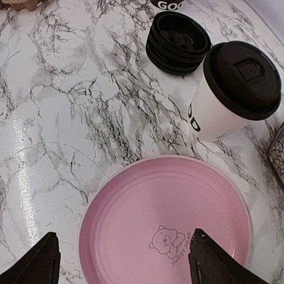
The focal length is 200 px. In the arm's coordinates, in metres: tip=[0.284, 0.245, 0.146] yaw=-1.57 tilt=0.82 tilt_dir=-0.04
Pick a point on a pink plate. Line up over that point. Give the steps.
Pink plate: pixel (166, 219)
Where the gripper would land: (119, 228)
Gap right in the image ≈ 0.054 m
Gap up in the image ≈ 0.008 m
Image right, in the arm's axes = (cos(yaw), sin(yaw)) = (cos(-1.57), sin(-1.57)) = (0.001, -1.000)
Image up, in the arm's axes = (-sin(yaw), cos(yaw)) = (1.000, 0.001)
Move = gap right × image right + gap up × image up = 0.054 × (0.001, -1.000) + 0.008 × (1.000, 0.001) = (0.008, -0.054) m
Goal = tip + move = (0.284, 0.245) + (0.008, -0.054) = (0.292, 0.191) m
Length of the move = √(0.008² + (-0.054)²) = 0.055 m
Lined up to begin with (within 0.02 m)? 0.055 ≥ 0.02, so no
